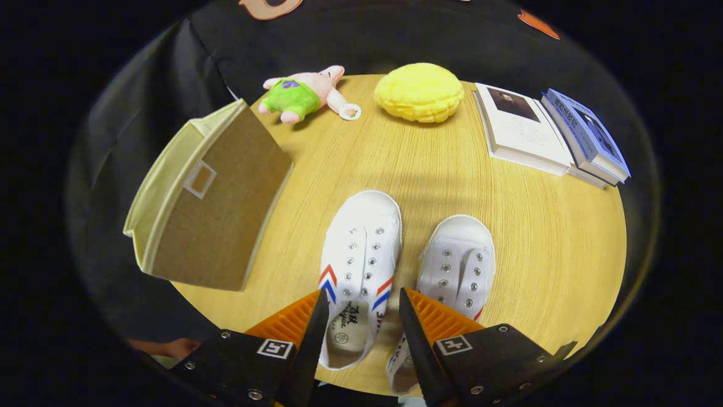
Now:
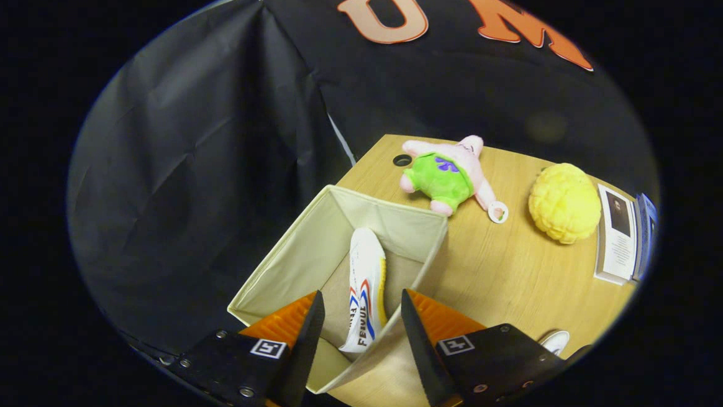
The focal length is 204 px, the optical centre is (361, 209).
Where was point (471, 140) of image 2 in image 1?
[330, 69]
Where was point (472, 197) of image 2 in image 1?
[325, 106]
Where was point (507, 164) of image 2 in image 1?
[370, 83]
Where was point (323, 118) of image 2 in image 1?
[222, 89]
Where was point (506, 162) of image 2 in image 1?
[370, 82]
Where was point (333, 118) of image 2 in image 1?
[231, 88]
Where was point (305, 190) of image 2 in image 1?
hidden
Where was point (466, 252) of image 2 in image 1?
[318, 148]
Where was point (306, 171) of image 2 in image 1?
hidden
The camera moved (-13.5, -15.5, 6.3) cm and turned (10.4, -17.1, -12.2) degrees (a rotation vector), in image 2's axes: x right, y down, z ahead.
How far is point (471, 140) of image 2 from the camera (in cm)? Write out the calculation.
Match in image 1: (330, 69)
Lens distortion: too large to triangulate
Depth by eye ~ 43.5 cm
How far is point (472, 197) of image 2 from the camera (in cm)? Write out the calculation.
Match in image 1: (325, 106)
Lens distortion: too large to triangulate
Depth by eye ~ 39.8 cm
